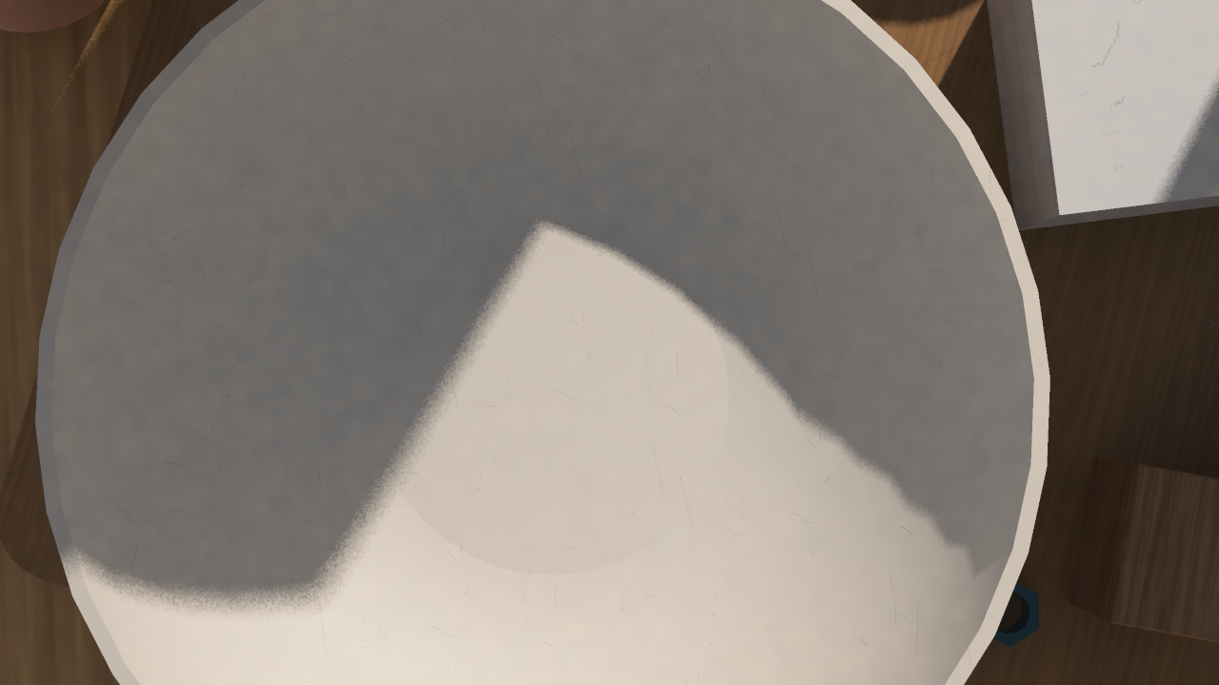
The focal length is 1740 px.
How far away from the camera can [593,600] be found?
0.374 metres

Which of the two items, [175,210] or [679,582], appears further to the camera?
[679,582]

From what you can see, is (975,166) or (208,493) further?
(208,493)

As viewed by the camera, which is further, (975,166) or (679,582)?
(679,582)

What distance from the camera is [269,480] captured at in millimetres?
368

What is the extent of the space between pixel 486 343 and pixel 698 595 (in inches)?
2.78

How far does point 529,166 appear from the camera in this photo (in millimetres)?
375

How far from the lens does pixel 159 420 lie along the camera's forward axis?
0.353 m

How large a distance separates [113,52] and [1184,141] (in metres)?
0.227

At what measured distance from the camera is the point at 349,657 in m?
0.363

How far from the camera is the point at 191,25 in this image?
1.250 feet

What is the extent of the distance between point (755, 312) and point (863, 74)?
0.199 ft

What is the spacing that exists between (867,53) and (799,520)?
10.1 centimetres

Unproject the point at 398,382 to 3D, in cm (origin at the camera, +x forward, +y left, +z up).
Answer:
(37.5, 4.5, -0.9)

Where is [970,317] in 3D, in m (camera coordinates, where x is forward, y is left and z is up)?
(0.345, -0.072, 0.005)

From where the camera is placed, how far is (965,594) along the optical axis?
33.6cm

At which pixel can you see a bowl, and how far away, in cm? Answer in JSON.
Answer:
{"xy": [543, 355], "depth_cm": 37.5}

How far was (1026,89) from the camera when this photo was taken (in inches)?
14.08
